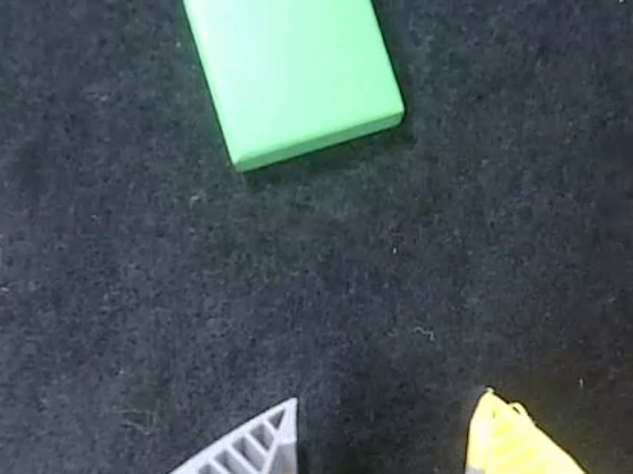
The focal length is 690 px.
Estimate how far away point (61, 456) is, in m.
0.16
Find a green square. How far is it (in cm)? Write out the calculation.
Location: (292, 61)
Edges: (209, 85), (379, 32)
Size in the image = sqrt((379 - 209)^2 + (85 - 32)^2) = 178 px
Real size: about 3.8 cm
Distance from the camera = focal length * real size / size in the image = 690 * 3.8 / 178 = 14.7 cm
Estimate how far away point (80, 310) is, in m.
0.16
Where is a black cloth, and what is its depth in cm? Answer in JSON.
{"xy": [632, 188], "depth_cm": 15.5}
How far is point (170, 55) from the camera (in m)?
0.16
